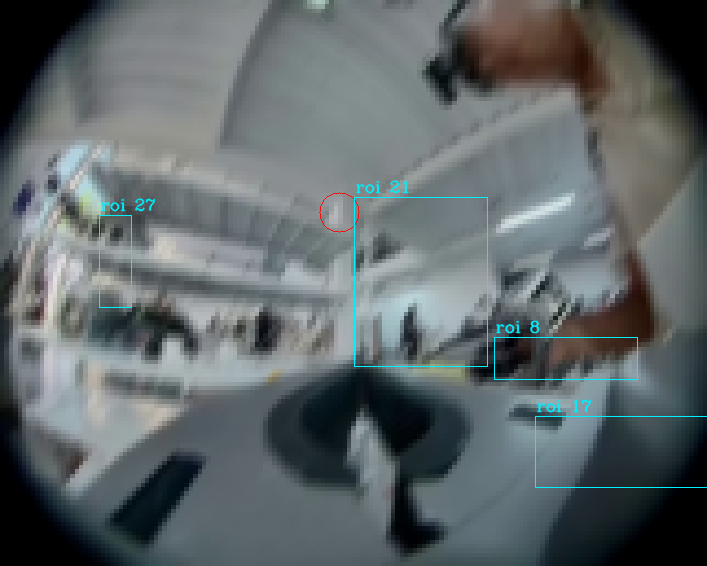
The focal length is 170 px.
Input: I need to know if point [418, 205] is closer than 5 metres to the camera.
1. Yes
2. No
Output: 1
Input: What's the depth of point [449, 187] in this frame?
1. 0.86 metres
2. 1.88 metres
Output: 2
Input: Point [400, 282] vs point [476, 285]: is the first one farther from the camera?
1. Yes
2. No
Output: 1
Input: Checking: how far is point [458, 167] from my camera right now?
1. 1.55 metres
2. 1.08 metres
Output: 1
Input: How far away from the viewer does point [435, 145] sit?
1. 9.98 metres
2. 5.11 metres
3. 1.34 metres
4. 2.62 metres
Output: 3
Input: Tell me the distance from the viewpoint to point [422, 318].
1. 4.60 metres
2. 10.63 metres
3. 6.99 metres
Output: 1
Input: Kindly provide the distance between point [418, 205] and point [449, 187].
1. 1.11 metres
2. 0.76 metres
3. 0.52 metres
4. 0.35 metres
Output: 3
